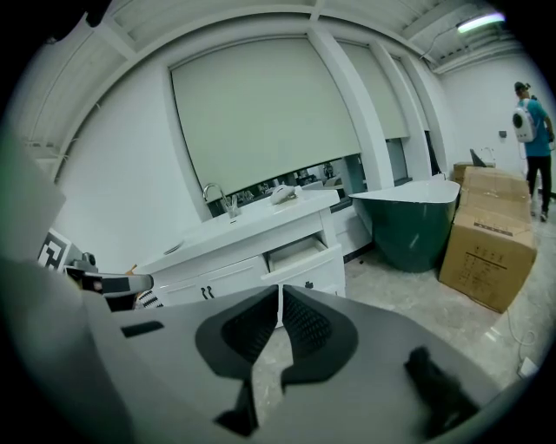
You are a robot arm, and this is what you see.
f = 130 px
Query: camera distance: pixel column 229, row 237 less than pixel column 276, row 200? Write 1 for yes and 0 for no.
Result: 1
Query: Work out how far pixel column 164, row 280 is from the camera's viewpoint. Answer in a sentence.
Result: The camera is separated from pixel column 164, row 280 by 48.7 cm.
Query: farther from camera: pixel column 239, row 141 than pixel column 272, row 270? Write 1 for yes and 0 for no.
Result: 1
